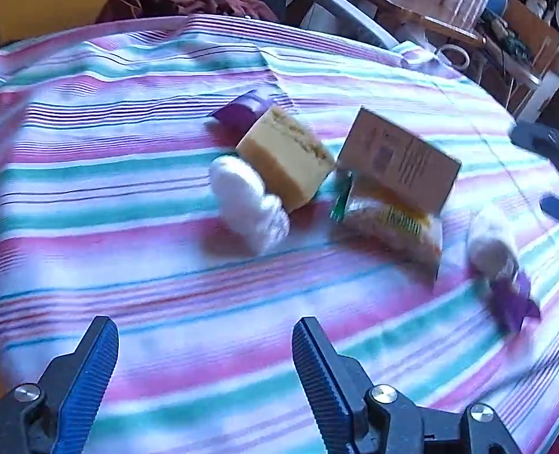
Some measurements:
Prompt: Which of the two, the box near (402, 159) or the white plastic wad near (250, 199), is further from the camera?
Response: box

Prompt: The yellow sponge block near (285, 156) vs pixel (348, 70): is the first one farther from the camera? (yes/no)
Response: no

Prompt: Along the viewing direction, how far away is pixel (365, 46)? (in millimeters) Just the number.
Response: 529

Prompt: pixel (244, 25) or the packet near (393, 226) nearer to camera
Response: packet near (393, 226)

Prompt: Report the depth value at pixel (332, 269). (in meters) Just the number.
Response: 0.254

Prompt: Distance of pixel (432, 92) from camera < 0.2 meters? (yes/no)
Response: no

